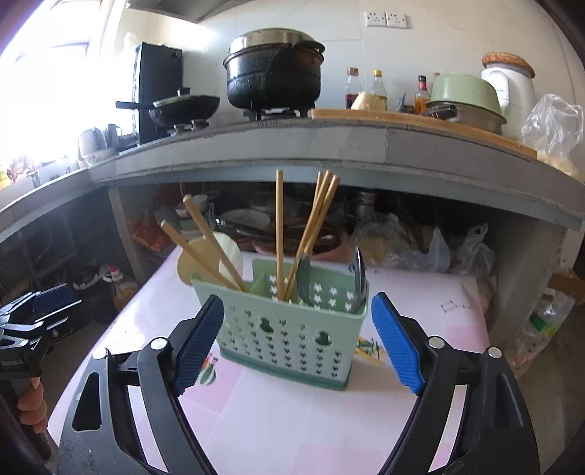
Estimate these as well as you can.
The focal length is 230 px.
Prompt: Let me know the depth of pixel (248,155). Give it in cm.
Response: 37.3

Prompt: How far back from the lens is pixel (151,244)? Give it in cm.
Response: 80.2

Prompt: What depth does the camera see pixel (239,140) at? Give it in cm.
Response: 36.7

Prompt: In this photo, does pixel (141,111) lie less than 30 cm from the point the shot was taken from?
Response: no

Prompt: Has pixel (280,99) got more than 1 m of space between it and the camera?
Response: no

